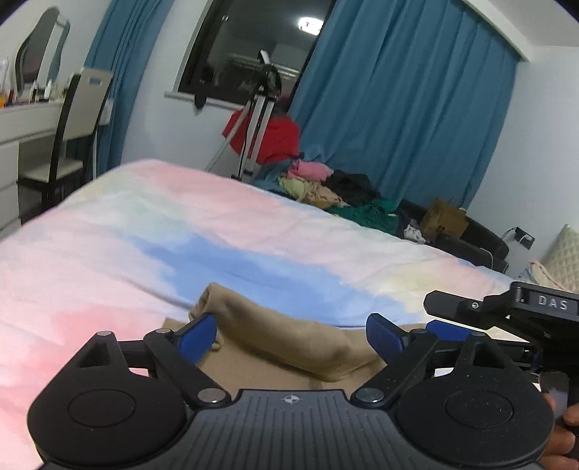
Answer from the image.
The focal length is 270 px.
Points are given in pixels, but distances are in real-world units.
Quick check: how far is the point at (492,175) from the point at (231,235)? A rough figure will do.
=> 2.11 metres
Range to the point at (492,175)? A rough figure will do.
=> 1.62 metres
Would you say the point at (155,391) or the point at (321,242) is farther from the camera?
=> the point at (321,242)
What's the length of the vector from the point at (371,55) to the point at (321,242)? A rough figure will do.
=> 1.48 metres
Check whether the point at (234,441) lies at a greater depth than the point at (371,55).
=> no
